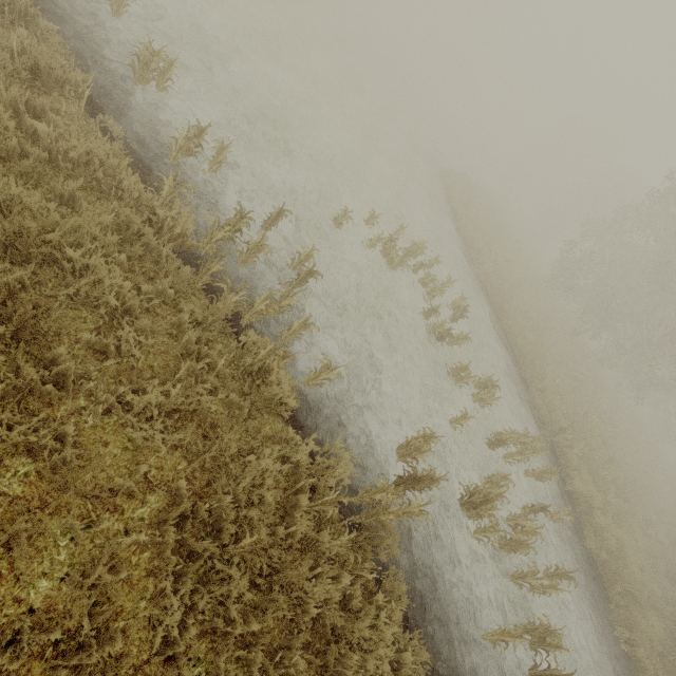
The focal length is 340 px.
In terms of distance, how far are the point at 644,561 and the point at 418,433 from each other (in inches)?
483

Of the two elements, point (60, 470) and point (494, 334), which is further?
point (494, 334)

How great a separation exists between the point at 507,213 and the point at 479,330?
28.0 metres

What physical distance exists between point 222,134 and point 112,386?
6.11 metres

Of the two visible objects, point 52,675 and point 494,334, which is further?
point 494,334

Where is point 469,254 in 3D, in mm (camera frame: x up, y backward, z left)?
(4216, -16969, -6602)

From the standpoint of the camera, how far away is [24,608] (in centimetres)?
238

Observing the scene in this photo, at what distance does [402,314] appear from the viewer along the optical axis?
30.6 ft

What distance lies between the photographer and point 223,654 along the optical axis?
114 inches

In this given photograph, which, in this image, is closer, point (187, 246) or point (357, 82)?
point (187, 246)

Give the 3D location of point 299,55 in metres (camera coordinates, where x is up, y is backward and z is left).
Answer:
(11.67, -13.96, 1.59)

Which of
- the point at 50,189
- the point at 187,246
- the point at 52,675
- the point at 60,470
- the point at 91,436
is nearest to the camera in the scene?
the point at 52,675

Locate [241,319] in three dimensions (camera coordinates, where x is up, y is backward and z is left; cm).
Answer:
(27, -496, 142)

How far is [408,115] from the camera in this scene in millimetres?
24609

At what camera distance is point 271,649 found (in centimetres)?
331

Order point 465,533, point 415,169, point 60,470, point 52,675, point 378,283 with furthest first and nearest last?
point 415,169, point 378,283, point 465,533, point 60,470, point 52,675

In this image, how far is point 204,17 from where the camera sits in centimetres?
929

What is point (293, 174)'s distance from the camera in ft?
28.3

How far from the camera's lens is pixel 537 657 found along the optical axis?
20.7 ft

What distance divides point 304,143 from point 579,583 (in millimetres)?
14239
